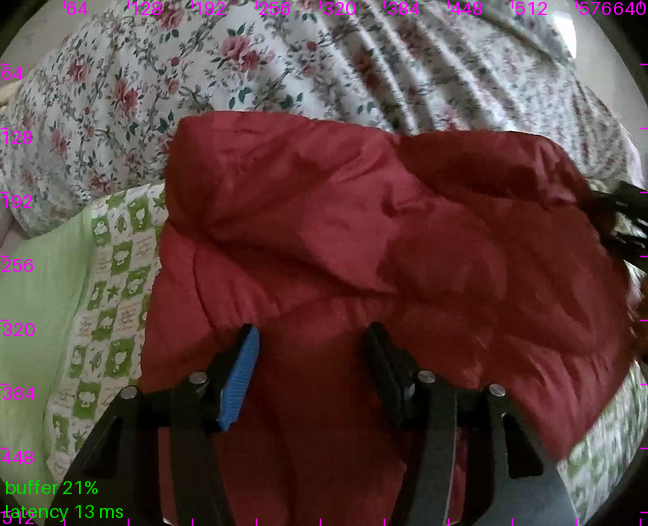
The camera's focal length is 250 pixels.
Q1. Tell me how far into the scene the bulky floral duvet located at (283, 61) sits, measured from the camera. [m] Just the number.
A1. 0.192

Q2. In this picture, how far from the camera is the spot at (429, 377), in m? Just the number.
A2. 0.070

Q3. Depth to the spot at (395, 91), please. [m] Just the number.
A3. 0.232

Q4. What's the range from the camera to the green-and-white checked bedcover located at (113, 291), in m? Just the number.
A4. 0.240

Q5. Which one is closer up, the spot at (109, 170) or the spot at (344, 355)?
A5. spot at (344, 355)

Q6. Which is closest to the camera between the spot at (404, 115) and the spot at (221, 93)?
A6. spot at (221, 93)

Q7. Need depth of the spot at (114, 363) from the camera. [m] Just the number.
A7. 0.181

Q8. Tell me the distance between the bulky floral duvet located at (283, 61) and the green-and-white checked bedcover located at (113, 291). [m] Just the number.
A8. 0.330

